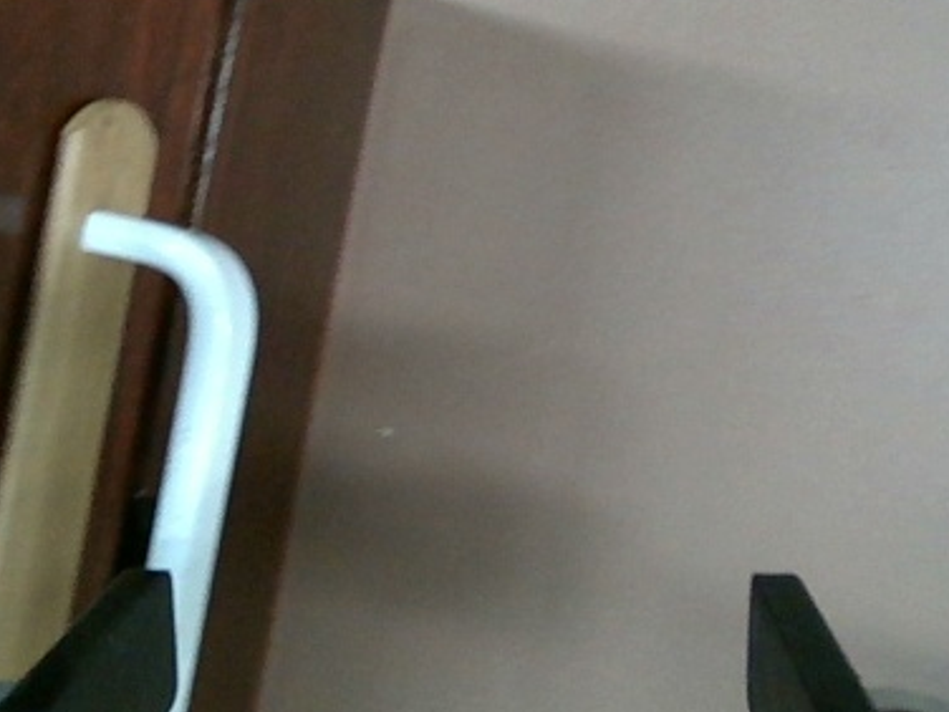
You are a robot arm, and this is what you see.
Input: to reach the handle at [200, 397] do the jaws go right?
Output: No
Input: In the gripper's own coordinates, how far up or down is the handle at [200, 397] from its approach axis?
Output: 1.4 in up
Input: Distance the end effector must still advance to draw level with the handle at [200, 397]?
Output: 0.5 in
